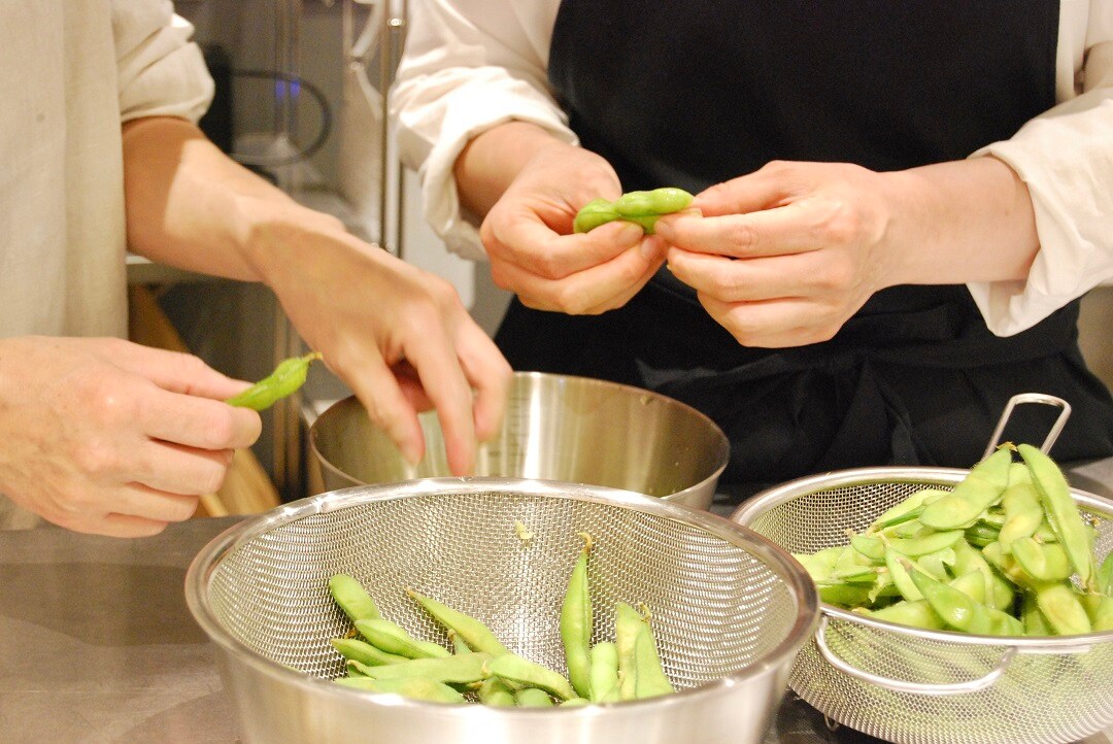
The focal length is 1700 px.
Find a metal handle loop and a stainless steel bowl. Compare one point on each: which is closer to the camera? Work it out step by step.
Metal handle loop: pixel (908, 684), depth ~ 61.1 cm
Stainless steel bowl: pixel (546, 443), depth ~ 89.9 cm
Depths: 61.1 < 89.9
Answer: metal handle loop
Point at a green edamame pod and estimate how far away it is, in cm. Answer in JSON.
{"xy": [578, 621], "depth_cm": 67.7}
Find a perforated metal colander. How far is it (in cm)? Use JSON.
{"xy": [512, 594], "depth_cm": 70.4}
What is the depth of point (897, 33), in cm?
92.3
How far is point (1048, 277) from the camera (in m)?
0.85
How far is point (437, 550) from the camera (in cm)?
69.8
